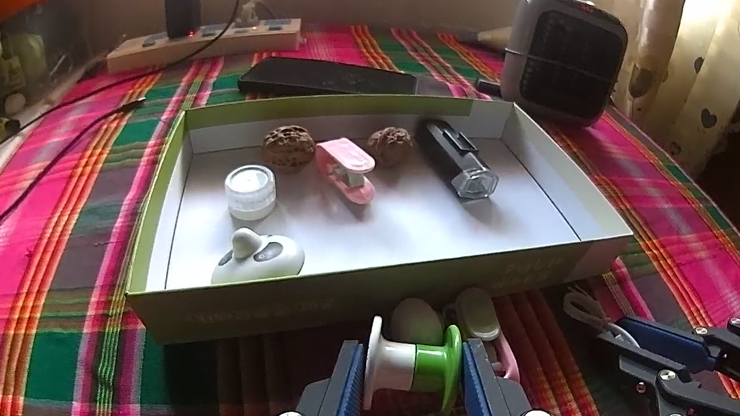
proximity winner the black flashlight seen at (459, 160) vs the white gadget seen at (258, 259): The white gadget
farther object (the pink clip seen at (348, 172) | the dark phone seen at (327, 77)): The dark phone
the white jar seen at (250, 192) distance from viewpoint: 17.2 cm
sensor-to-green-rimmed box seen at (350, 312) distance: 14.4 cm
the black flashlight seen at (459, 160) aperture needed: 2.7 cm
